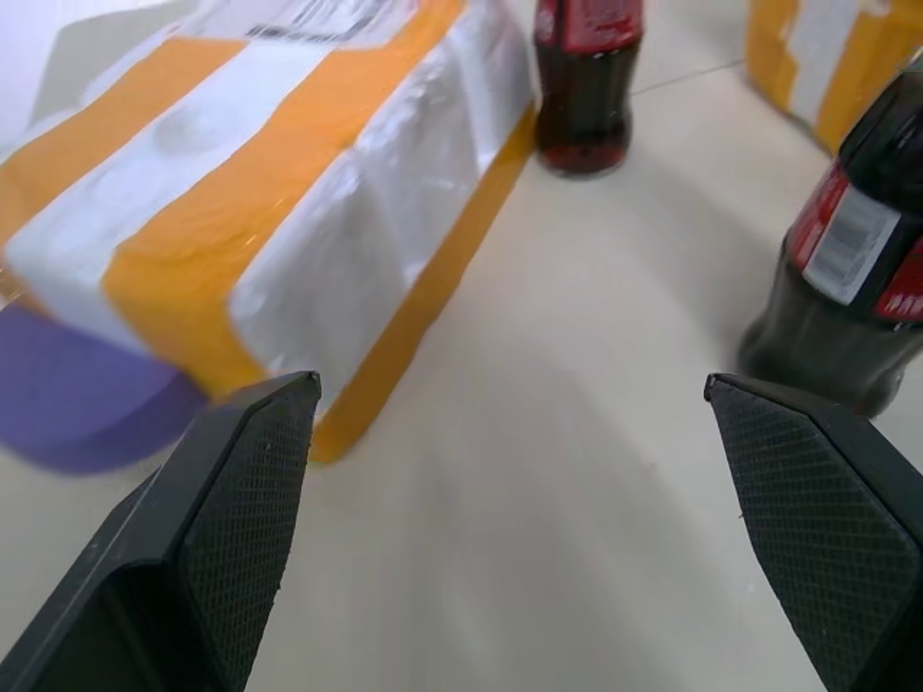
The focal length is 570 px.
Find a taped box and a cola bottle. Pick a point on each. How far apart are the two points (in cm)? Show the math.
Taped box: pixel (267, 198), depth ≈ 18.3 cm
Cola bottle: pixel (587, 39), depth ≈ 25.7 cm
Gap across the image ≈ 15.1 cm
Depth gap = 25.7 - 18.3 = 7.4 cm
Distance = sqrt(gap across the image^2 + depth gap^2) = sqrt(15.1^2 + 7.4^2) = 16.8 cm
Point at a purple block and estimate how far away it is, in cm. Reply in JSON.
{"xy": [88, 407], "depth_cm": 20.4}
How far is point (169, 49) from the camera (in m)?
0.244
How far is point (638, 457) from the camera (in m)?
0.219
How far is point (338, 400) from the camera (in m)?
0.218
